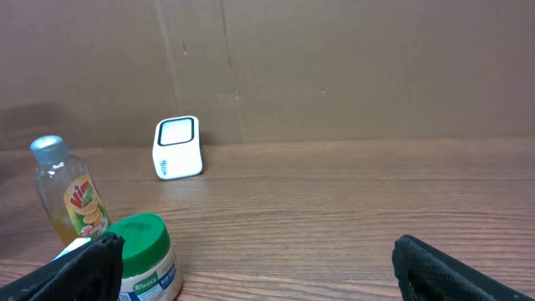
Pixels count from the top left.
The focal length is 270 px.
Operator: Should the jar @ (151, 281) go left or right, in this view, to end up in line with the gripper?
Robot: right
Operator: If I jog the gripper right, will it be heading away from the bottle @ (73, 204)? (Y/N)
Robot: Y
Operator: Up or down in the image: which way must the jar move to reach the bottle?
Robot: up
